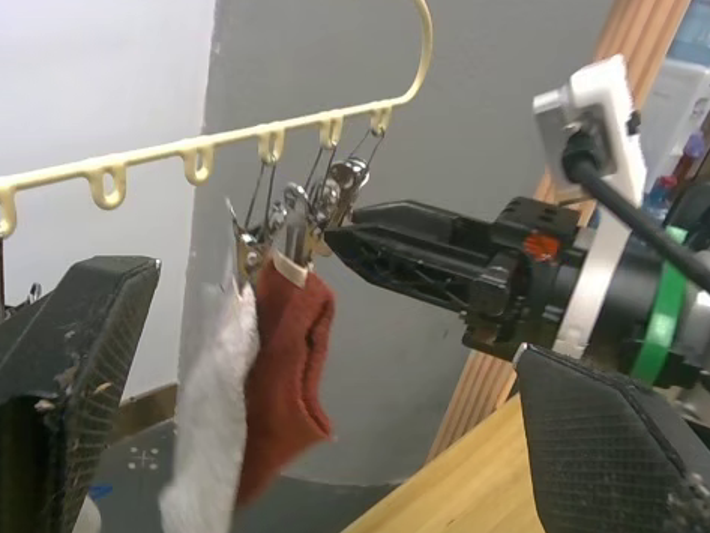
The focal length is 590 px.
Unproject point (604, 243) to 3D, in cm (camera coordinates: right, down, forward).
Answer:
(8.6, -0.8, 21.3)

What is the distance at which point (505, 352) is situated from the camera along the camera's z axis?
0.773ft

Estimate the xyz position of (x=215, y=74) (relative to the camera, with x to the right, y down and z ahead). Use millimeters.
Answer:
(-206, -282, 872)

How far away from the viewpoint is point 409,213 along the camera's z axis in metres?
0.252

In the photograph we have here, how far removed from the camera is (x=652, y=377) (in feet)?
0.680

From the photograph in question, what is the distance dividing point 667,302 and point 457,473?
0.322m

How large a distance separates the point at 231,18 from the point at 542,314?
76.0cm

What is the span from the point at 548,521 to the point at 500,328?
14.0cm

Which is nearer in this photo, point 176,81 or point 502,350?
point 502,350

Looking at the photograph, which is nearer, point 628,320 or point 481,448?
point 628,320

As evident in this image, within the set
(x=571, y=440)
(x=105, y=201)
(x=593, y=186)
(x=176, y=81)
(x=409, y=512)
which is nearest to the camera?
(x=571, y=440)

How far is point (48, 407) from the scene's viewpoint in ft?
0.197

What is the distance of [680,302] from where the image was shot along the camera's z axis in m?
0.205

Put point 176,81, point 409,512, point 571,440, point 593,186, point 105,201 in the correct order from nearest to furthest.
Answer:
1. point 571,440
2. point 105,201
3. point 593,186
4. point 409,512
5. point 176,81

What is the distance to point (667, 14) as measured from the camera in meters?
0.497

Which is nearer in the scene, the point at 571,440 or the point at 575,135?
the point at 571,440

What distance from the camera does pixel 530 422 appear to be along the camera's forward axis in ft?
0.344

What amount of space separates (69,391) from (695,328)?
203 mm

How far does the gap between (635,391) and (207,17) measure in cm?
93.0

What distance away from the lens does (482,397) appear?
703 millimetres

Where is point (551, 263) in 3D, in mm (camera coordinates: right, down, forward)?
(71, -1, 222)

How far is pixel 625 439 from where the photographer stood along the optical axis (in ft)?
0.260

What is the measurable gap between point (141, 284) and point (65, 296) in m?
0.014
